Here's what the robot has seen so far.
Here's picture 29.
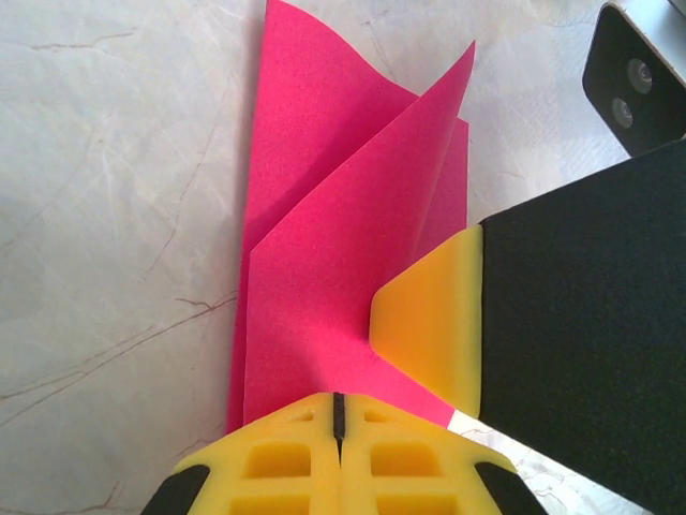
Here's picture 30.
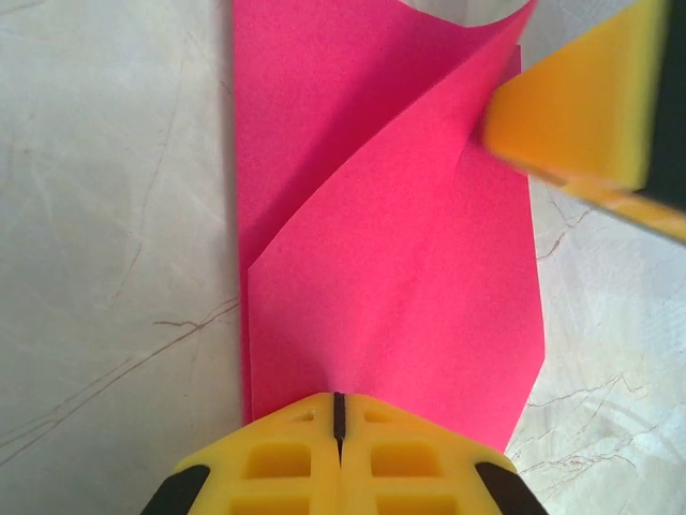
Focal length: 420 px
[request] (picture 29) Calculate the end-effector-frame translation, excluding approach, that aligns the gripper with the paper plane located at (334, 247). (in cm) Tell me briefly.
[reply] Go 0.1 centimeters left and 2.9 centimeters up.
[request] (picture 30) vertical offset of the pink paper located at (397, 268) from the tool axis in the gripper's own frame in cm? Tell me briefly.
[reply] I'd say 2.6 centimeters up.
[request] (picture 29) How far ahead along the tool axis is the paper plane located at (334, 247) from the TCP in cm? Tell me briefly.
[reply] I'd say 2.7 centimeters.
